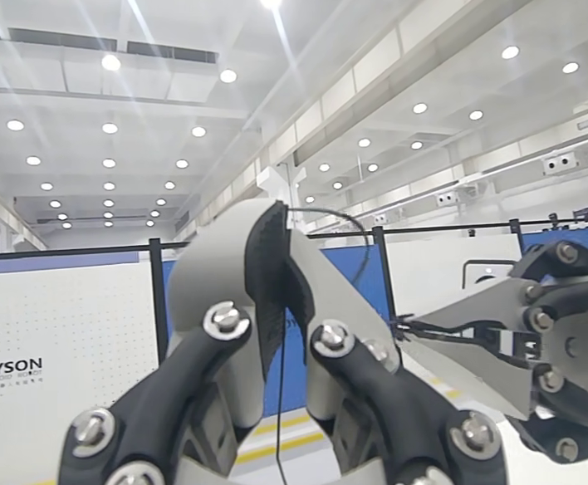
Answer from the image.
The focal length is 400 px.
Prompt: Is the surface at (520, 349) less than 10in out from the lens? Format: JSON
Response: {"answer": true}

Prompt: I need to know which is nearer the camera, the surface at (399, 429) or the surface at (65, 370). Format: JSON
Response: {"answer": "surface at (399, 429)"}

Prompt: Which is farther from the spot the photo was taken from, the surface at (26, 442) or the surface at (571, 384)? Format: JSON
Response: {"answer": "surface at (26, 442)"}

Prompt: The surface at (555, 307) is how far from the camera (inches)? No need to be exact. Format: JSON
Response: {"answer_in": 6}

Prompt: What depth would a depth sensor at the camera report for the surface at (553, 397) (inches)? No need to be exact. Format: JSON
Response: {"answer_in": 5}

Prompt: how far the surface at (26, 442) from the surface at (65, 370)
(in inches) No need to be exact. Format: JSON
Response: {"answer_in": 14}

